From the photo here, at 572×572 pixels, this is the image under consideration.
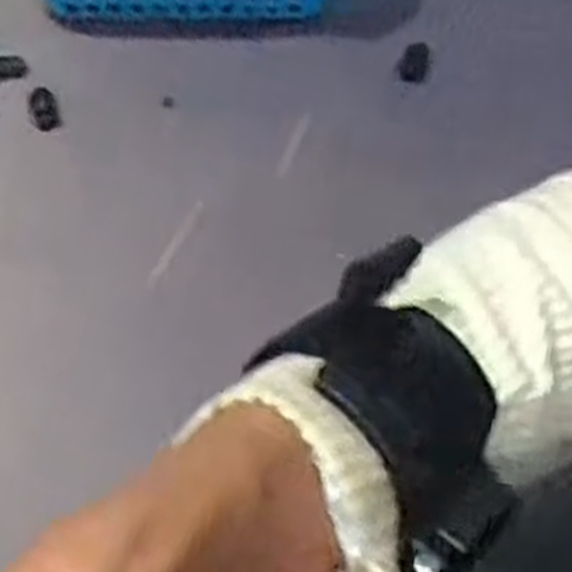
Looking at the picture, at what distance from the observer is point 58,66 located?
0.606 m

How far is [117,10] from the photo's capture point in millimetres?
629

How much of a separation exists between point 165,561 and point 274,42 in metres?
0.474

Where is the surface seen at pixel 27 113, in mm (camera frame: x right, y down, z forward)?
(-142, -95, 586)

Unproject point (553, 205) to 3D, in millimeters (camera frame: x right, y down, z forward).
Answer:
(70, -21, 296)

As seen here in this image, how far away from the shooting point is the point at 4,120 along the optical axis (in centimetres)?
58.4

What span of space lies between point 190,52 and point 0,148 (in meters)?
0.124

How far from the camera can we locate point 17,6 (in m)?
0.633

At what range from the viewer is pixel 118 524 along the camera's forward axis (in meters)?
0.195

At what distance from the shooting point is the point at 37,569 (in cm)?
18.6

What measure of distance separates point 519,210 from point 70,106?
0.357 m

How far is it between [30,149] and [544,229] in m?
0.358

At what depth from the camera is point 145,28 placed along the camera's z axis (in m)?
0.635

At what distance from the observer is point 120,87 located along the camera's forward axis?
0.602m

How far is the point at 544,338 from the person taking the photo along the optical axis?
0.272 m

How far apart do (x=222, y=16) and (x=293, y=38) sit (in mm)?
43

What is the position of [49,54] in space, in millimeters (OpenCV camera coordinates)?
(-135, -133, 611)
